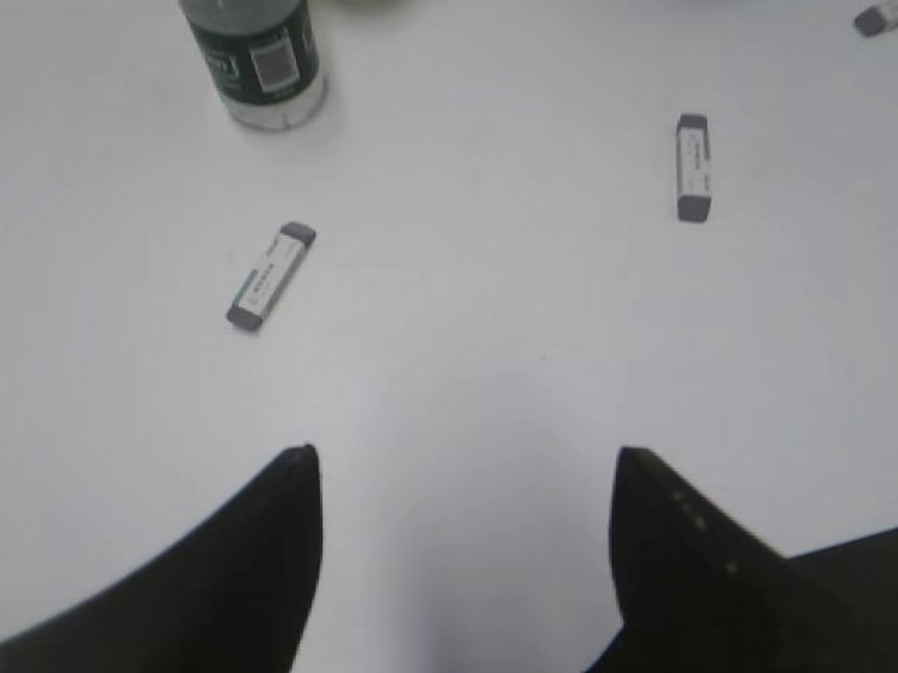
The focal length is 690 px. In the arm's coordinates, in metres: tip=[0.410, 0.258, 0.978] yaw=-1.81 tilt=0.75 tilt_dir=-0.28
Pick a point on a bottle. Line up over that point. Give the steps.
Bottle: at (257, 42)
Where the gripper would land: (440, 552)
Gap right in the picture: about -0.091 m
Gap up in the picture: about 0.227 m
Picture right, in the arm's axes = (cos(yaw), sin(yaw)) = (cos(-1.81), sin(-1.81)) = (-0.237, -0.972)
Picture up, in the arm's axes = (-sin(yaw), cos(yaw)) = (0.972, -0.237)
Move = gap right * picture right + gap up * picture up = -0.091 * (-0.237, -0.972) + 0.227 * (0.972, -0.237) = (0.242, 0.035) m
Target = tip + move = (0.410, 0.258) + (0.242, 0.035) = (0.652, 0.293) m
Distance to move = sqrt(0.242^2 + 0.035^2) = 0.245 m
Lined up before the move (within 0.02 m)? 0.245 >= 0.02, so no
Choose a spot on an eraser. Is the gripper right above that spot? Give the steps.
Eraser: at (257, 297)
Where the gripper would land: (440, 552)
Gap right in the picture: about -0.093 m
Gap up in the picture: about 0.118 m
Picture right, in the arm's axes = (cos(yaw), sin(yaw)) = (cos(-1.81), sin(-1.81)) = (-0.237, -0.972)
Picture up, in the arm's axes = (-sin(yaw), cos(yaw)) = (0.972, -0.237)
Move = gap right * picture right + gap up * picture up = -0.093 * (-0.237, -0.972) + 0.118 * (0.972, -0.237) = (0.137, 0.062) m
Target = tip + move = (0.410, 0.258) + (0.137, 0.062) = (0.547, 0.320) m
Distance to move = sqrt(0.137^2 + 0.062^2) = 0.150 m
Lined up (within 0.02 m)? 0.150 >= 0.02, so no
